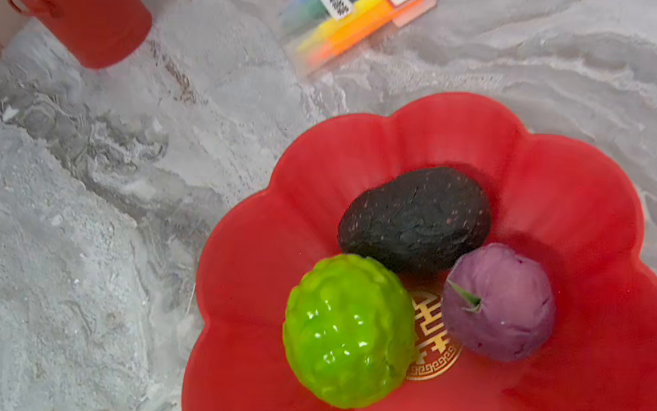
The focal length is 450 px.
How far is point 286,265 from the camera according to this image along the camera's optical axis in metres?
0.29

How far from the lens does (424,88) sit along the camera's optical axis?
0.37 m

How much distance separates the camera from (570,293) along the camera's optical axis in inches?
9.09

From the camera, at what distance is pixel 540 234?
0.26m

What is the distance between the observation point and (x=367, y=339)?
20.9 cm

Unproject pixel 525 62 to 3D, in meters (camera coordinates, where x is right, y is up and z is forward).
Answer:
(0.156, 0.104, 0.345)

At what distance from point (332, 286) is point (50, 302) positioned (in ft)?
0.91

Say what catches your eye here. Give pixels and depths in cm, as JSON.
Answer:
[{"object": "bumpy lime-green fruit", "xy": [346, 330], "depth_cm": 21.1}, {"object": "avocado", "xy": [416, 219], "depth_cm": 24.8}, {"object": "small purple fruit", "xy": [499, 302], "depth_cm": 20.7}]

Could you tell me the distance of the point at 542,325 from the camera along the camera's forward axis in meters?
0.21

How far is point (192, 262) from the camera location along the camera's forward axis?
1.167ft

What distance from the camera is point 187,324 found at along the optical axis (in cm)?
32.9

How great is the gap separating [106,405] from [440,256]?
0.819 ft

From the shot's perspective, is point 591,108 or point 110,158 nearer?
point 591,108

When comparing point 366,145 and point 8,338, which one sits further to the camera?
point 8,338

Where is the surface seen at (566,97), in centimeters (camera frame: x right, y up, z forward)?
(17.6, 7.4, 31.8)

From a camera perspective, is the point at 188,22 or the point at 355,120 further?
the point at 188,22

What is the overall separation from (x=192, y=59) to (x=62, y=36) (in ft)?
0.43

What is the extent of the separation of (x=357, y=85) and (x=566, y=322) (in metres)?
0.25
